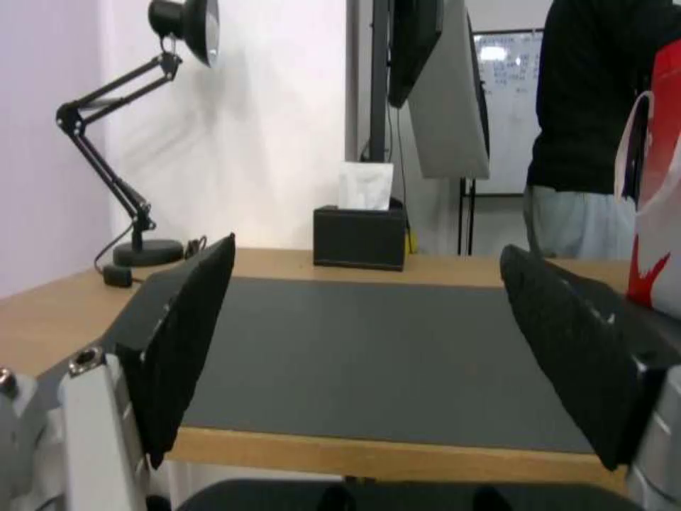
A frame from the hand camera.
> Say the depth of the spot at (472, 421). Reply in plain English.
Along the camera's viewing axis, the spot at (472, 421) is 30.5 cm out.
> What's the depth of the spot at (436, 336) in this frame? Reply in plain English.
From the lens, the spot at (436, 336) is about 45.1 cm away.
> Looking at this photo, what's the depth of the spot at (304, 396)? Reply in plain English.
The camera is separated from the spot at (304, 396) by 33.6 cm.
